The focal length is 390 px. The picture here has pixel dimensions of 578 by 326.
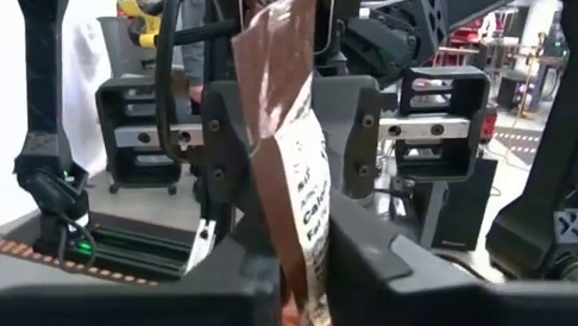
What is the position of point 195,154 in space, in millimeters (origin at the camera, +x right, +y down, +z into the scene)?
(-48, -5, 196)

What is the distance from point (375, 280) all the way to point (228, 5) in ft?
0.69

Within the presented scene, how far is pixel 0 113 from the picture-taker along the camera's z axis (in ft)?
6.60

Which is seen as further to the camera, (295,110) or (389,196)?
(389,196)

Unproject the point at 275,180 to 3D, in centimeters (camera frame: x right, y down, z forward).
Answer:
(-0.3, 0.3, 7.3)

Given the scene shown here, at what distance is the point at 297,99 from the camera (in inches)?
3.14

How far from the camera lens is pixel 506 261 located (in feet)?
1.45

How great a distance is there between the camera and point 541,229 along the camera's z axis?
0.41 m

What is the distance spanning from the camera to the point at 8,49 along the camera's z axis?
1994 millimetres

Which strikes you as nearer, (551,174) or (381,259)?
(381,259)

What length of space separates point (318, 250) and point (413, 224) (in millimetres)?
2058

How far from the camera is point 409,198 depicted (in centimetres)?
224.9

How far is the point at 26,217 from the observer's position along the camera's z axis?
2.18 metres

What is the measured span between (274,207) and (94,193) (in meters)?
2.86

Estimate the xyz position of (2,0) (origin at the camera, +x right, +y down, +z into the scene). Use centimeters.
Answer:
(-153.1, -86.7, 190.8)

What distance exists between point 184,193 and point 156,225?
490 millimetres

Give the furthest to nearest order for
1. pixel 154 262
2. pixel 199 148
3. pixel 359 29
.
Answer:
pixel 154 262
pixel 359 29
pixel 199 148

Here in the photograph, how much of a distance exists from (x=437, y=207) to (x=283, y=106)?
1.83 metres

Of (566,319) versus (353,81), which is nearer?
(566,319)

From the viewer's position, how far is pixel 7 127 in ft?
6.74

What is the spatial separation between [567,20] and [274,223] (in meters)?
0.41

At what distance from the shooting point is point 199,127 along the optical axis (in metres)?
0.19

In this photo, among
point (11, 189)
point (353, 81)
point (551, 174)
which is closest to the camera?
point (353, 81)
